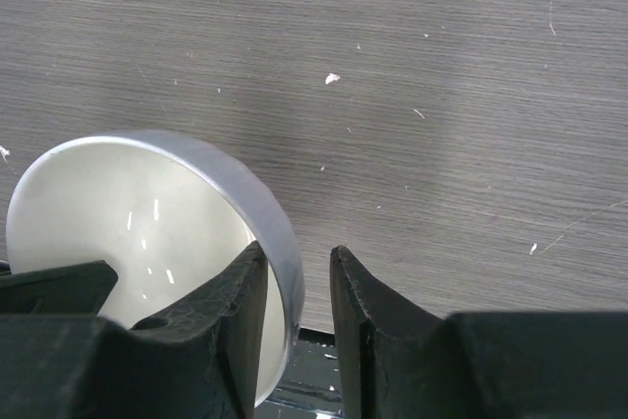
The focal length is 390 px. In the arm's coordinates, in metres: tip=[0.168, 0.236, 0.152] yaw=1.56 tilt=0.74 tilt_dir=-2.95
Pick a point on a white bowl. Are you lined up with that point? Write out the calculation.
White bowl: at (139, 200)
Going straight down, the gripper lands at: (297, 254)
Error right in the picture ≈ -0.077 m
Error up in the picture ≈ 0.017 m
Picture right, in the arm's axes = (cos(yaw), sin(yaw)) = (cos(1.56), sin(1.56)) = (0.011, 1.000)
Picture up, in the arm's axes = (-sin(yaw), cos(yaw)) = (-1.000, 0.011)
Move = error right × picture right + error up × picture up = -0.077 × (0.011, 1.000) + 0.017 × (-1.000, 0.011) = (-0.018, -0.077) m
Target = tip + move = (0.168, 0.236) + (-0.018, -0.077) = (0.150, 0.159) m
Length of the move = √((-0.018)² + (-0.077)²) = 0.079 m
Lined up (within 0.02 m)? 0.079 ≥ 0.02, so no
